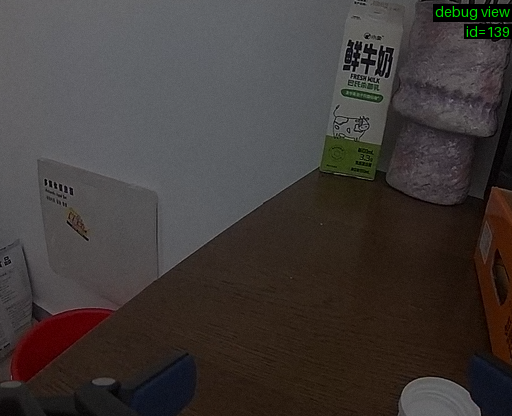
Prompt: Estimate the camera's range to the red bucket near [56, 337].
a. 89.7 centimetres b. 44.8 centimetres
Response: a

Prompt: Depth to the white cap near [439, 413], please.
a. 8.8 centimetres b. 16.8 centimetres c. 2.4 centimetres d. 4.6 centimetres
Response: b

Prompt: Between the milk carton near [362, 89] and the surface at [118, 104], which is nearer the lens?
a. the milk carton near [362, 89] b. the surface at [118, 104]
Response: a

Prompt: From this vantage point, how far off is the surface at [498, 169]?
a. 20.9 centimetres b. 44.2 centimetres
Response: b

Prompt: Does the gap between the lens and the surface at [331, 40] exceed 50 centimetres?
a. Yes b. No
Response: a

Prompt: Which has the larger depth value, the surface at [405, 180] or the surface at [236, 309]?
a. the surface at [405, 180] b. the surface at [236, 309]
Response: a

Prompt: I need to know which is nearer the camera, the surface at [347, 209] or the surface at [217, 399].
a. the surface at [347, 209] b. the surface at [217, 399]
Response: b

